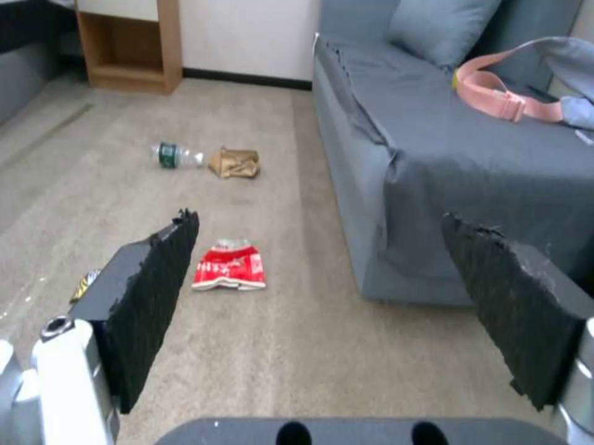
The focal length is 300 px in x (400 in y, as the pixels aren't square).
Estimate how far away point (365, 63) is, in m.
1.05
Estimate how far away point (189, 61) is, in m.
1.86
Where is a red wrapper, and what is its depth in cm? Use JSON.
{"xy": [230, 267], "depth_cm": 73.6}
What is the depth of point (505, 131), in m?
0.70
